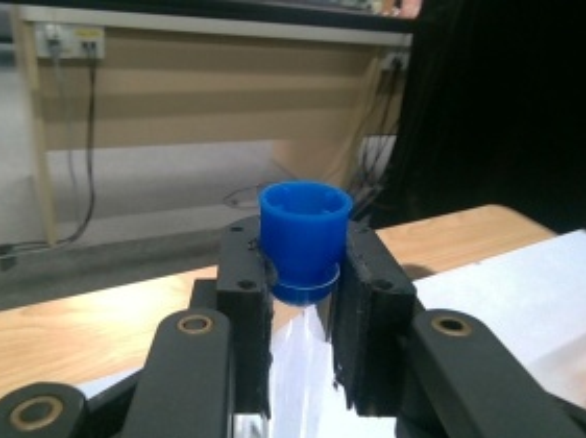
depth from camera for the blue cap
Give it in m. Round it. The depth of the blue cap is 0.10 m.
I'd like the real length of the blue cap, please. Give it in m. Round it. At full length, the blue cap measures close to 0.03 m.
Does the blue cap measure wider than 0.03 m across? No.
